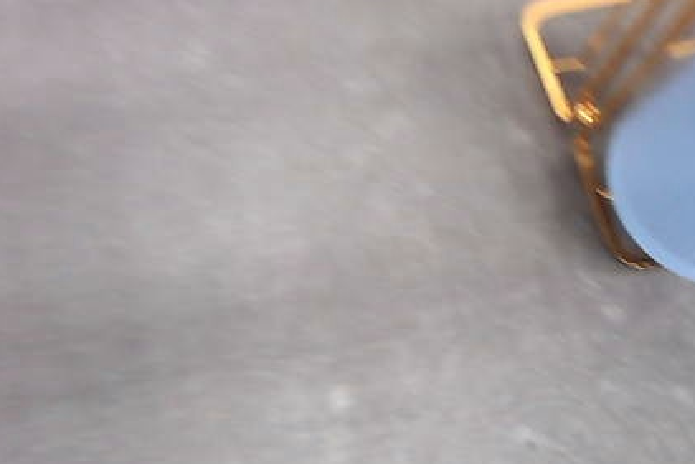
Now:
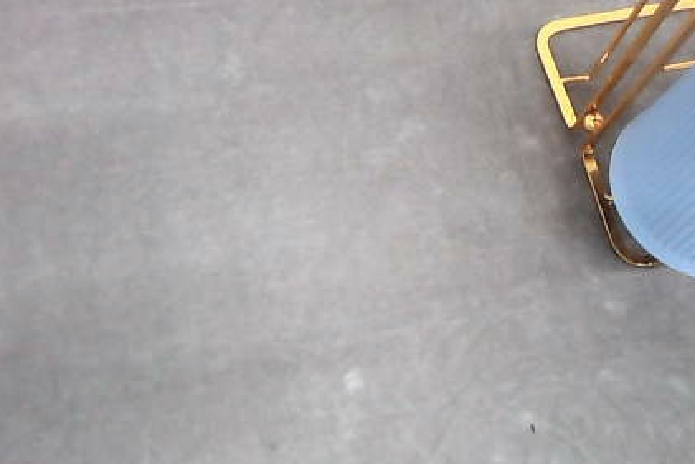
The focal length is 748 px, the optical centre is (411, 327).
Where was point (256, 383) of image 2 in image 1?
[233, 406]
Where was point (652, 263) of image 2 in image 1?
[652, 266]
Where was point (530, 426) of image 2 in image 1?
[529, 443]
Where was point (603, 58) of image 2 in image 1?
[596, 43]
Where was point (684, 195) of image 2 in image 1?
[694, 198]
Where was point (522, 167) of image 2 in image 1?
[513, 164]
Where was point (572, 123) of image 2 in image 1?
[566, 116]
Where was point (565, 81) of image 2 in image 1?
[559, 71]
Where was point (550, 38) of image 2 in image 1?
[541, 24]
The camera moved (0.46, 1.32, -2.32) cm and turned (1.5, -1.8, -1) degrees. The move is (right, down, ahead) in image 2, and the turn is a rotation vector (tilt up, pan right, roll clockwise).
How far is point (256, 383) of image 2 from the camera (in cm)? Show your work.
Match in image 1: (233, 406)
Lens distortion: small
With the camera's turn undone = (233, 406) rotated by (-1.5, 1.8, 1) degrees = (256, 422)
Shift in y = 422 - 383 = 39 px
Pixels from centre = 422 - 327 = 95 px
Depth = (focal length * move down - pixels from centre * move ahead) / shift = (748 * 1.32 - 95 * (-2.32)) / 39 = (987.36 - (-220.4)) / 39 = 1207.76 / 39 = 31.0 cm
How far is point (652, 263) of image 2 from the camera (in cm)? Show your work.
Match in image 1: (652, 266)
Lens distortion: small
With the camera's turn undone = (652, 266) rotated by (-1.5, 1.8, 1) degrees = (679, 290)
Shift in x = 679 - 652 = 27 px
Pixels from centre = 679 - 411 = 268 px
Depth = (focal length * move right - pixels from centre * move ahead) / shift = (748 * 0.46 - 268 * (-2.32)) / 27 = (344.08 - (-621.76)) / 27 = 965.84 / 27 = 35.8 cm
